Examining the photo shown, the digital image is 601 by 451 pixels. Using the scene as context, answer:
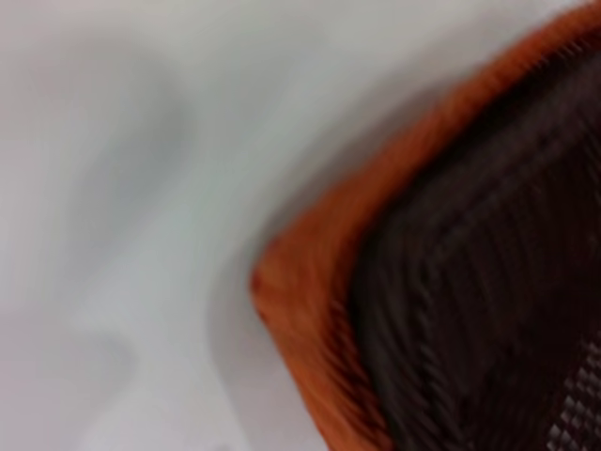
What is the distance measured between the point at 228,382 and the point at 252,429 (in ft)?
0.100

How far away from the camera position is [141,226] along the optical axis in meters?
0.236

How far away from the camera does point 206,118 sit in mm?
246

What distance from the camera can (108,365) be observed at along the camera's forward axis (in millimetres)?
236

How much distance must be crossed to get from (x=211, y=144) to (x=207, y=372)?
0.104 metres

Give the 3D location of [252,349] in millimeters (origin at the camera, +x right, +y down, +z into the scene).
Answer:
(-27, 59, 276)

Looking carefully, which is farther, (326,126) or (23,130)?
(326,126)

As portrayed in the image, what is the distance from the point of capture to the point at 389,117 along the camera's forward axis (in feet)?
1.017

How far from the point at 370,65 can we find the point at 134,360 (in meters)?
0.184

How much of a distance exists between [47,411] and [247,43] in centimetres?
17.3

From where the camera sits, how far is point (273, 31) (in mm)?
260

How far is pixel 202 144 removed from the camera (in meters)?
0.247

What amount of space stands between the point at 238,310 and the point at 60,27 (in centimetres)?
13.9

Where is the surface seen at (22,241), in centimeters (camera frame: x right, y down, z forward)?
(-10.6, 0.5, 21.3)

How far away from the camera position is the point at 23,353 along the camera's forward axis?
21.8cm

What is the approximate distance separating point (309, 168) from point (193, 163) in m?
0.062

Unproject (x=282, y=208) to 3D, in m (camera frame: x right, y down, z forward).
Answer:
(-0.012, -0.009, 0.275)

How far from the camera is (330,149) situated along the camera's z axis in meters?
0.288

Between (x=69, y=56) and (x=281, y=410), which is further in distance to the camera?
(x=281, y=410)

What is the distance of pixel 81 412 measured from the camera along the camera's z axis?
0.232m
